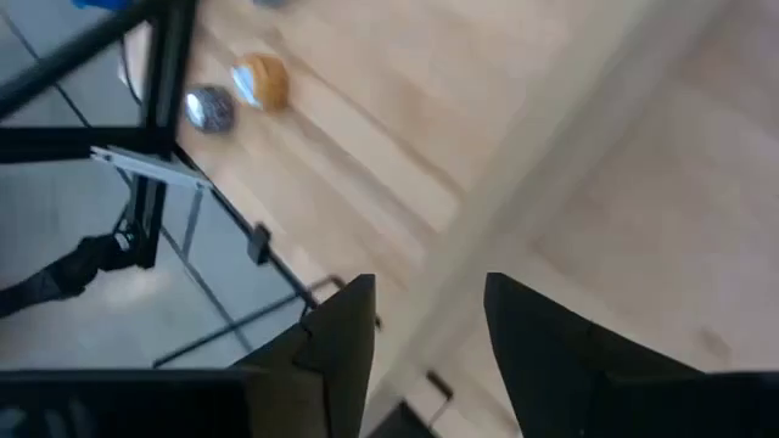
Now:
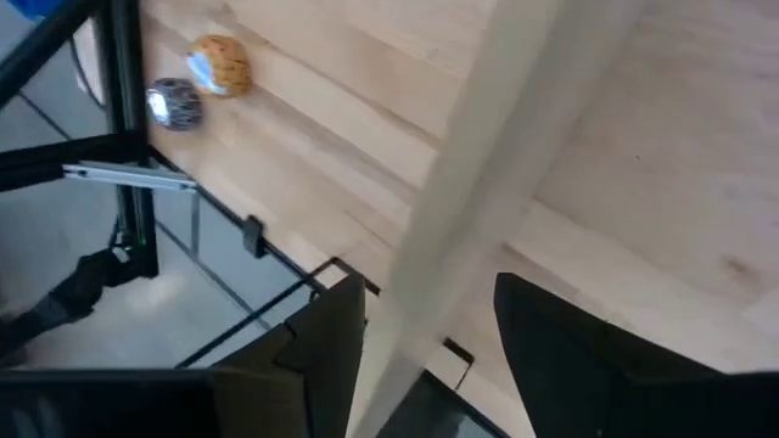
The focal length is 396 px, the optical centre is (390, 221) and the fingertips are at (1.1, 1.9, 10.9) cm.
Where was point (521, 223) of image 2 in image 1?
[518, 268]
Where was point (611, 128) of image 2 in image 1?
[611, 193]
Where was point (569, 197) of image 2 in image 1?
[563, 251]
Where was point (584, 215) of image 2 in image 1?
[576, 270]
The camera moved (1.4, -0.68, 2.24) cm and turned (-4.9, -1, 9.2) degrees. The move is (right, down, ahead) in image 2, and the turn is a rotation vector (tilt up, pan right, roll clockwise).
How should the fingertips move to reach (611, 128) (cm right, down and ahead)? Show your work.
In image 1: (611, 193)
Lens distortion: small
With the camera's turn undone = (611, 193) rotated by (4.9, 1, -9.2) degrees = (613, 122)
Disparity in y = 122 - 128 = -6 px, too small to triangulate
Depth ≈ 24.1 cm
Right of the camera ≈ 13.6 cm
Down from the camera ≈ -5.7 cm
Offset = (right, down, depth) - fingertips = (13.6, -5.7, 24.1) - (1.1, 1.9, 10.9) = (12.5, -7.6, 13.2) cm
Between the fingers? no
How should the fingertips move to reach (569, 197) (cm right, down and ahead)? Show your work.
In image 1: (563, 251)
Lens distortion: small
With the camera's turn undone = (563, 251) rotated by (4.9, 1, -9.2) degrees = (571, 189)
Disparity in y = 189 - 197 = -8 px, too small to triangulate
Depth ≈ 27.1 cm
Right of the camera = (x - centre x) · depth / focal length = (569 - 390) · 27.1 / 396 = 12.2 cm
Down from the camera = (y - centre y) · depth / focal length = (197 - 221) · 27.1 / 396 = -1.6 cm
Offset = (right, down, depth) - fingertips = (12.2, -1.6, 27.1) - (1.1, 1.9, 10.9) = (11.1, -3.5, 16.2) cm
Between the fingers? no
